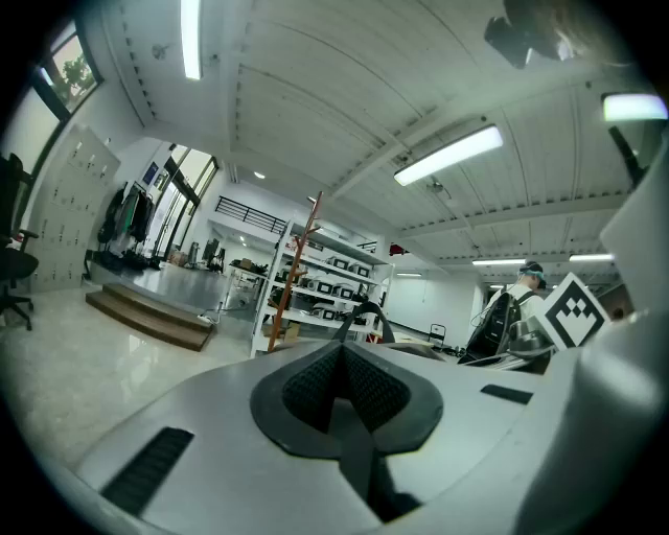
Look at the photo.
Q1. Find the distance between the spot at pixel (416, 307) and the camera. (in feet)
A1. 19.3 feet

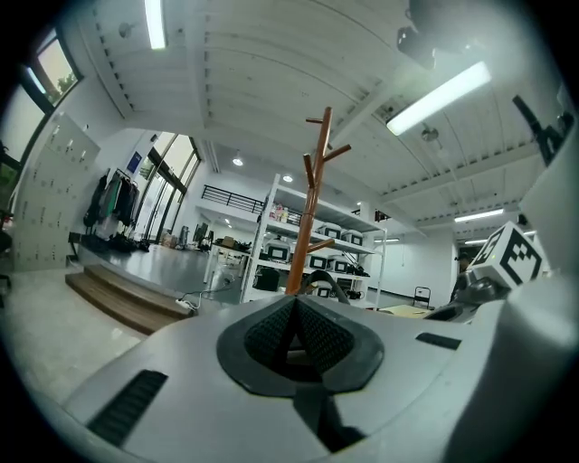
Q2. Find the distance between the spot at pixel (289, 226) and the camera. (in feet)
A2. 4.8 feet

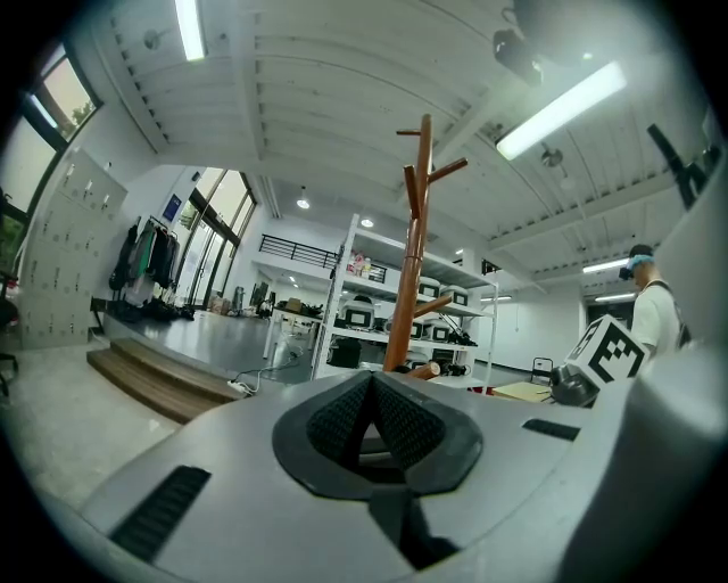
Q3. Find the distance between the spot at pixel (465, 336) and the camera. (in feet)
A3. 6.0 feet

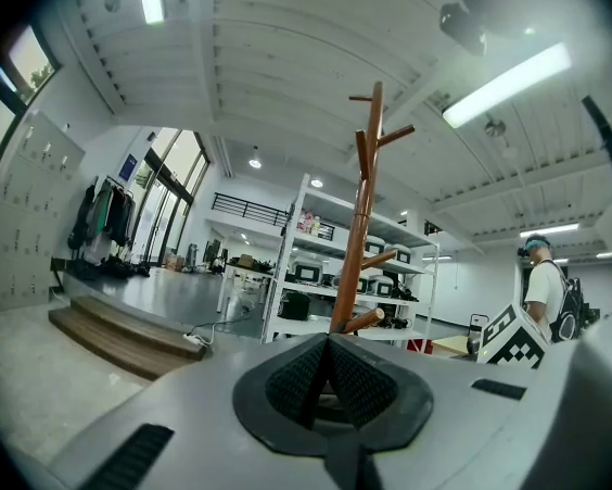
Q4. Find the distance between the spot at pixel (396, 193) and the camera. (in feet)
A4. 7.7 feet

